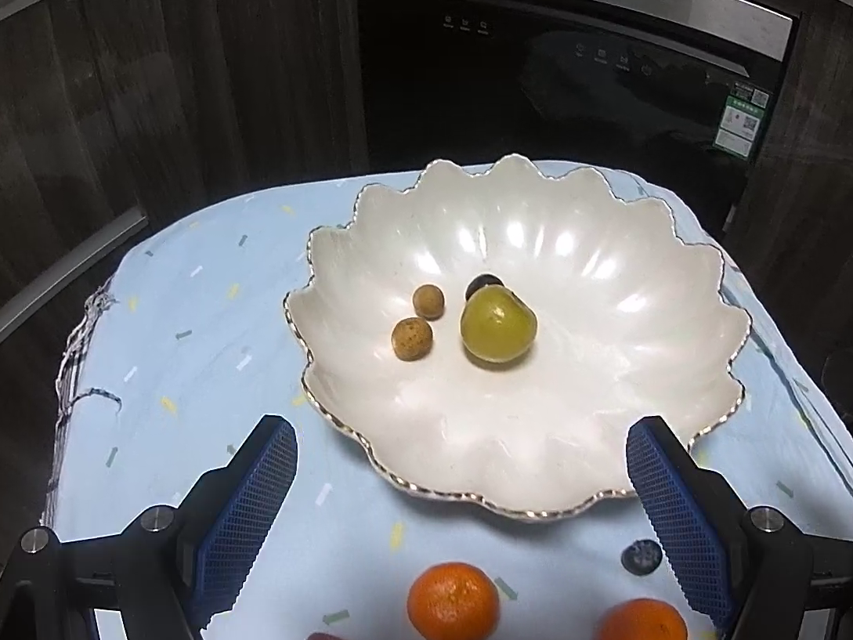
Is the black dishwasher supposed to come closer to the camera or go farther from the camera to get to the green round fruit near (499, 327)? closer
To drag the black dishwasher across to the green round fruit near (499, 327), does it go up or down in the image? down
Would you say the green round fruit near (499, 327) is narrower than 7 cm? Write 1 for yes and 0 for no. 1
